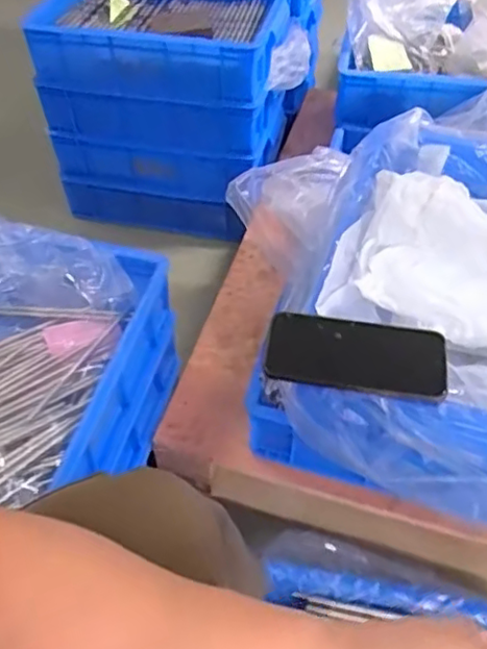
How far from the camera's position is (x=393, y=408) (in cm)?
59.0

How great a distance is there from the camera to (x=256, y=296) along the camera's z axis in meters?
1.012

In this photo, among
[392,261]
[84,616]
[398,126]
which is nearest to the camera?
[84,616]

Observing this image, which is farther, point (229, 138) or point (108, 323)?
point (229, 138)

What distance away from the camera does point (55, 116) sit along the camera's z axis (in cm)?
111.7

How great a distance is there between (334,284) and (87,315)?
13.73 inches

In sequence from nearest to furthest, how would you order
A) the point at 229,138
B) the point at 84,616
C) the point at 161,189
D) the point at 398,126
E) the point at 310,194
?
the point at 84,616, the point at 398,126, the point at 310,194, the point at 229,138, the point at 161,189

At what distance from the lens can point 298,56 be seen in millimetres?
1075

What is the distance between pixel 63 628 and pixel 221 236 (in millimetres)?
959

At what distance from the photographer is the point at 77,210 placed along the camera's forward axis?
131.1 cm

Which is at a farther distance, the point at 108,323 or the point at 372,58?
the point at 372,58

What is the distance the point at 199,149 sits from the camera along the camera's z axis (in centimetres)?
109.7

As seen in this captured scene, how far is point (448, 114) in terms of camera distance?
101.4 centimetres

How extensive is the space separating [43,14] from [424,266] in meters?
0.738

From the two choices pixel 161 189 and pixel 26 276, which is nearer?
pixel 26 276

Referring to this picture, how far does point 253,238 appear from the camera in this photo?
3.499ft

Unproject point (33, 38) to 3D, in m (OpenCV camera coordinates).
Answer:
(-0.337, -0.460, 0.994)

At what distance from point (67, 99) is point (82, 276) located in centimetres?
45.0

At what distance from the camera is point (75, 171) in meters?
1.228

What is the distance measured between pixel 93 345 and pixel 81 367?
0.032 m

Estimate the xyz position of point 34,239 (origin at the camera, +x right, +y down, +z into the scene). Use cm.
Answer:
(-26.0, -10.7, 79.4)

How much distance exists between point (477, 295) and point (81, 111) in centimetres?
74.7

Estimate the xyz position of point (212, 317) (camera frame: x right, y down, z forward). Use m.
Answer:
(-0.048, -0.012, 0.997)
